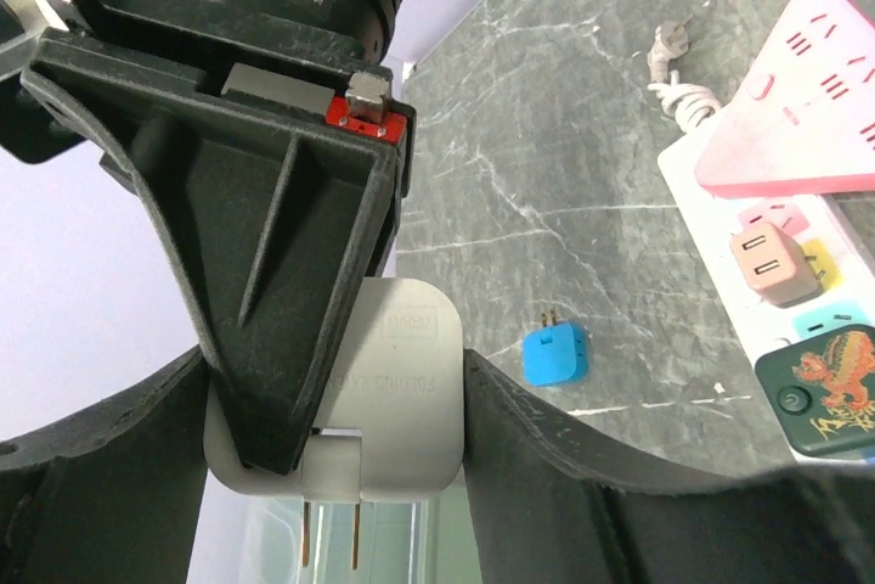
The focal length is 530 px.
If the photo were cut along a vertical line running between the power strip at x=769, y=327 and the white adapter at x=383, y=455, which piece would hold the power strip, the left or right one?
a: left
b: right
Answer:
b: right
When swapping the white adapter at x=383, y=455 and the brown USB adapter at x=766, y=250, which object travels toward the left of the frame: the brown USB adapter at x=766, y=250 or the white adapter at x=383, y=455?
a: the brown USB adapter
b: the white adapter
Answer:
a: the brown USB adapter
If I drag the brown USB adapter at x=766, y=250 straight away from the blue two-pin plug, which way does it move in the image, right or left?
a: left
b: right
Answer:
b: right
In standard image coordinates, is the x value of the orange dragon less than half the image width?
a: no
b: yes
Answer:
a: no
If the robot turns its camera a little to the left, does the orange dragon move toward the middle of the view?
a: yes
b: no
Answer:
b: no
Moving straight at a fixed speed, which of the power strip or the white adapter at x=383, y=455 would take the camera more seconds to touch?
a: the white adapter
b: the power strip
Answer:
b: the power strip
